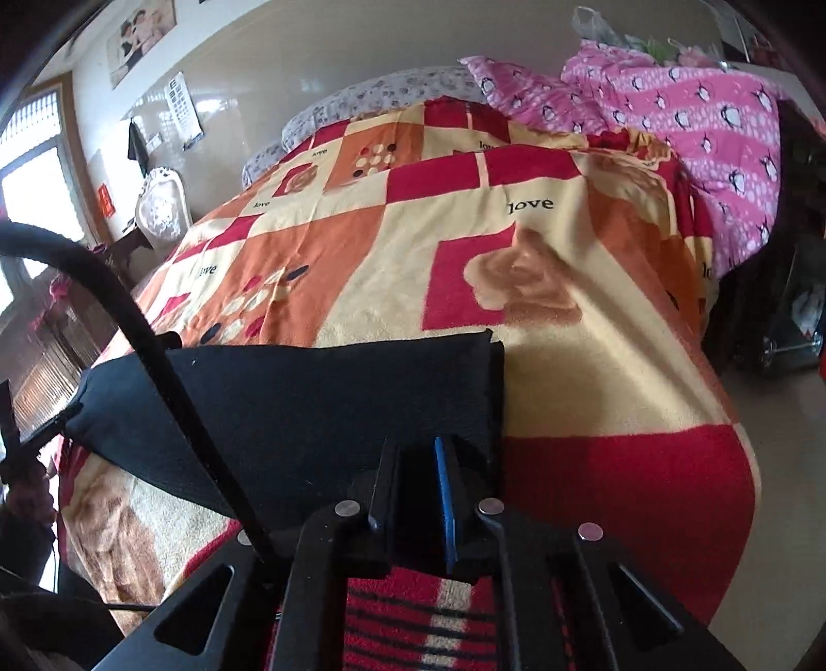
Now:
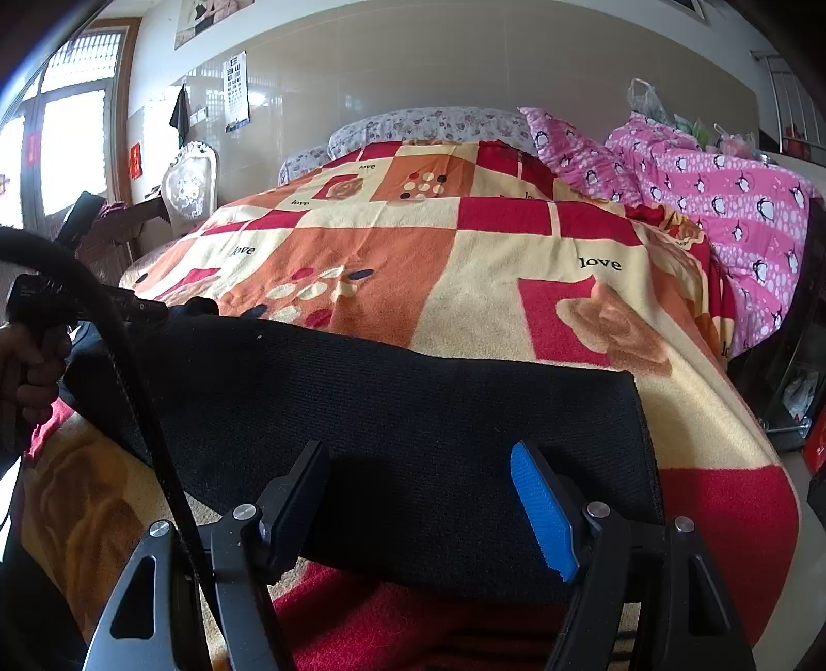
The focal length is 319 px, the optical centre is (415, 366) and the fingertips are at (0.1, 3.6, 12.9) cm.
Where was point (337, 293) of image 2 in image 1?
[272, 299]
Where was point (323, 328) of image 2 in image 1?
[255, 338]
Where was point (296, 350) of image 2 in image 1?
[214, 369]
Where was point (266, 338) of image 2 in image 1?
[197, 362]
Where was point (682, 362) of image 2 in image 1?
[588, 305]
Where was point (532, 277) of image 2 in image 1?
[455, 236]
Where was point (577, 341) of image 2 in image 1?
[473, 302]
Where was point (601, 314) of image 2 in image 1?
[516, 263]
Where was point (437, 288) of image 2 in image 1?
[357, 271]
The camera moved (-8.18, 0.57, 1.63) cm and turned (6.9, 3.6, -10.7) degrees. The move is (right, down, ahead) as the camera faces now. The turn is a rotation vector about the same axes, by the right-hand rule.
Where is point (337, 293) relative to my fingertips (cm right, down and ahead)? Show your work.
Match in image 1: (272, 299)
Lens distortion: too large to triangulate
Depth by eye ~ 28.6 cm
Right of the camera ~ -7.3 cm
Down from the camera ~ -6.8 cm
From the fingertips = (right, down, depth) - fingertips = (-7.3, -6.8, 28.6) - (0.1, 3.6, 12.9) = (-7.4, -10.4, 15.7) cm
Would closing now pinch that exact spot? no
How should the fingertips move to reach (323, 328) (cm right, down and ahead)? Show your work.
Match in image 1: (255, 338)
Lens distortion: too large to triangulate
Depth by eye ~ 23.7 cm
Right of the camera ~ -7.1 cm
Down from the camera ~ -3.0 cm
From the fingertips = (right, down, depth) - fingertips = (-7.1, -3.0, 23.7) - (0.1, 3.6, 12.9) = (-7.2, -6.6, 10.8) cm
Would closing now pinch that exact spot? no
